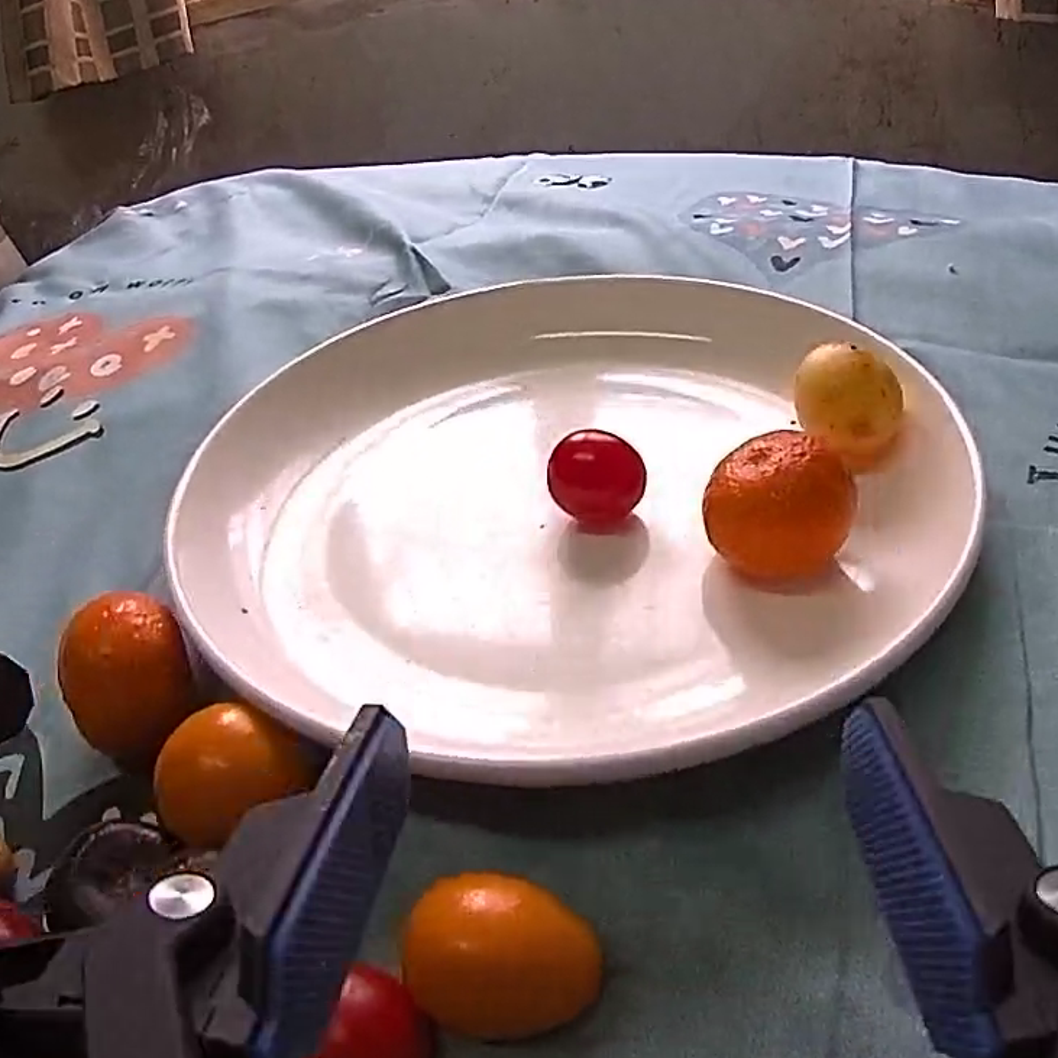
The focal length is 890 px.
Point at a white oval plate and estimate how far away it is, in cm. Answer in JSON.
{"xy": [365, 531], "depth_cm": 28.9}
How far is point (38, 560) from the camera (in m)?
0.29
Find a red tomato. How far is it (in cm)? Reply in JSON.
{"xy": [381, 1041], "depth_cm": 13.9}
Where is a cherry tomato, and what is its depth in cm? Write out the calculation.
Position in the image: (598, 479)
Edge pixels: (558, 443), (633, 510)
Size in pixels = √((633 - 558)² + (510 - 443)²) = 101 px
Real size ≈ 3.1 cm
Distance = focal length × real size / size in pixels = 890 × 3.1 / 101 = 27.3 cm
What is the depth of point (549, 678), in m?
0.23
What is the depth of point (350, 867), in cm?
9.3
